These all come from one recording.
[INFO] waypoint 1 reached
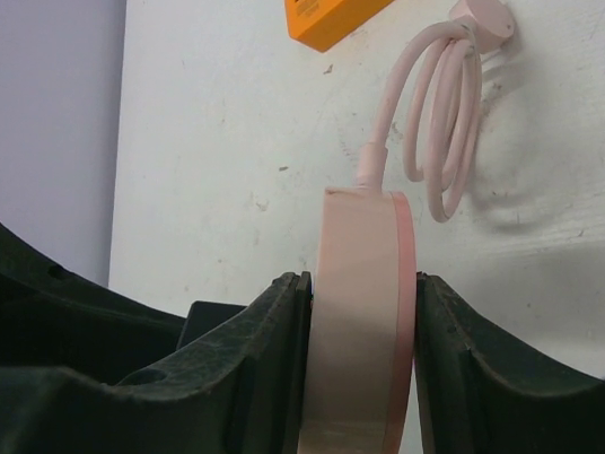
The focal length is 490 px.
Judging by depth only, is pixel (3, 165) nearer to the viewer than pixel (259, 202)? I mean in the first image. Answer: no
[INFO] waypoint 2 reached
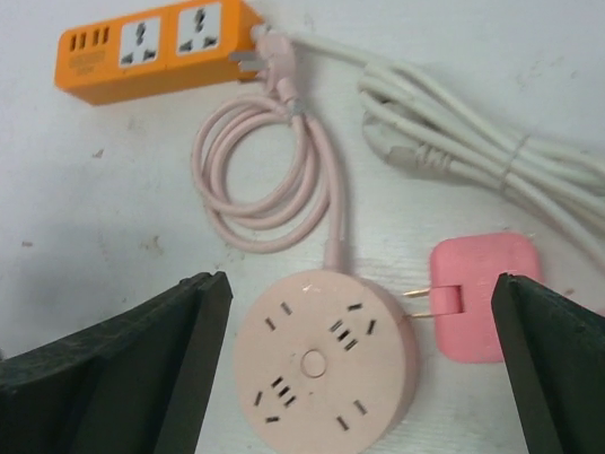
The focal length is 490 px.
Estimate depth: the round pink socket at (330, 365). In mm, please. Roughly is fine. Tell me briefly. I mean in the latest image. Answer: About 263 mm from the camera.
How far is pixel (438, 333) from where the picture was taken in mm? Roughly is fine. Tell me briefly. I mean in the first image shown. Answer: Somewhere near 95 mm.
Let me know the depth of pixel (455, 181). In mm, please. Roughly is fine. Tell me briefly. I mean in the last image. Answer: Estimated at 276 mm.
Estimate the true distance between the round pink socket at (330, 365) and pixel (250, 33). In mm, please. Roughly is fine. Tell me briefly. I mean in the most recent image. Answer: Roughly 225 mm in a straight line.
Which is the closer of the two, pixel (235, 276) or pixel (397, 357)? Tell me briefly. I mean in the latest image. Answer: Going with pixel (397, 357).
